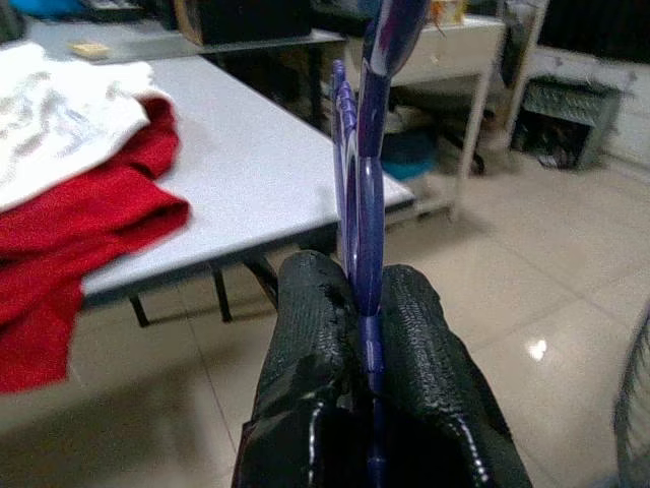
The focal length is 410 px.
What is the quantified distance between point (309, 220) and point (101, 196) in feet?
0.523

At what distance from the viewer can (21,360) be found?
0.755 feet

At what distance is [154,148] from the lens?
390 millimetres

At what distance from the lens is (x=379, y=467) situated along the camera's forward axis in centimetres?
6.3

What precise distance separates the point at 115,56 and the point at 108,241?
737 millimetres

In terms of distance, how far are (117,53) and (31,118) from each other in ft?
2.082

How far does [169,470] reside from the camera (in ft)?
2.826

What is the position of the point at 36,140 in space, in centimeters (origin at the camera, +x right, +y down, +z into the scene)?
(-23.9, -8.1, 34.3)

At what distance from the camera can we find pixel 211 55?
2.988 feet

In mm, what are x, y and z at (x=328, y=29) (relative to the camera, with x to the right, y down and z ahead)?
(15, -542, 1067)

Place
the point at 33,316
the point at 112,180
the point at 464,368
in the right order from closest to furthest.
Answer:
1. the point at 464,368
2. the point at 33,316
3. the point at 112,180

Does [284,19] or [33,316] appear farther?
[284,19]

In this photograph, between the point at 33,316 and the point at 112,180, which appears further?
the point at 112,180

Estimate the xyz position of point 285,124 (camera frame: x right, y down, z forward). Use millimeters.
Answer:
(-44, -137, 494)

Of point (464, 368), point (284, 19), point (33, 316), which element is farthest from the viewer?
point (284, 19)

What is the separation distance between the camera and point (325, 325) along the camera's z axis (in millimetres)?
64

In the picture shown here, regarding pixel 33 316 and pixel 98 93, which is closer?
pixel 33 316

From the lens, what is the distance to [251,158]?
41.4 centimetres

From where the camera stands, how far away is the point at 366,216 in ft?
0.253

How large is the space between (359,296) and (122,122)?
1.201 ft

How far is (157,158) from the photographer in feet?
1.251

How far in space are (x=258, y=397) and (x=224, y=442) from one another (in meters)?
0.975

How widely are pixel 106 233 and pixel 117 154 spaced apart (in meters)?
0.127
